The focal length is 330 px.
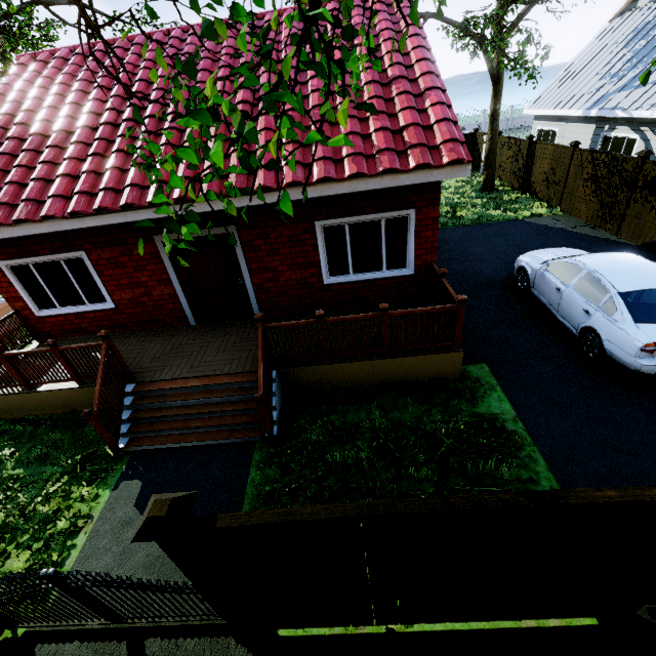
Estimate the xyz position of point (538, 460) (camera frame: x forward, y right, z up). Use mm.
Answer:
(4934, 3168, -1997)

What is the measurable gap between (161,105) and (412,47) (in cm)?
553

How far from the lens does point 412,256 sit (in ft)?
23.2

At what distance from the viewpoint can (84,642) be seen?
3.88 metres

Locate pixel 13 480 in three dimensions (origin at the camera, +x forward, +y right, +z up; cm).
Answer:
(584, -559, -271)

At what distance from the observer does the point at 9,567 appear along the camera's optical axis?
4586 millimetres

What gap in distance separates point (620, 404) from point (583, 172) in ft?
34.8

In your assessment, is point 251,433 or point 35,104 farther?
point 35,104

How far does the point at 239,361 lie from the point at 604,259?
7708 mm

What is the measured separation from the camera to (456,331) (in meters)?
5.83

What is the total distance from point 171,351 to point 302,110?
6.75 meters

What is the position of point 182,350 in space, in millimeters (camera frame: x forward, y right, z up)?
(7184, -3176, -483)

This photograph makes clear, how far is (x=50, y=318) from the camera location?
7996 mm

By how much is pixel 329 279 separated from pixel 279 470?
13.4ft

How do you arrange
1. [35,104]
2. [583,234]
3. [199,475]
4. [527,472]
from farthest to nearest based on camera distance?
[583,234], [35,104], [199,475], [527,472]

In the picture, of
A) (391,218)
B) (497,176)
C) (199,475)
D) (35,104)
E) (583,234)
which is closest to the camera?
(199,475)

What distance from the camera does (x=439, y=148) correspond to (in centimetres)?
570

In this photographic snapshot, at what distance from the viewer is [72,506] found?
5.28m

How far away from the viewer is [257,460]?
218 inches

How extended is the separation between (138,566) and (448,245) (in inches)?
476

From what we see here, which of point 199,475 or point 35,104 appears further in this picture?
point 35,104

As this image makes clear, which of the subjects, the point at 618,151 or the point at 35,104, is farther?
the point at 618,151

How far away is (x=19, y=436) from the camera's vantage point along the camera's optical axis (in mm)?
6512
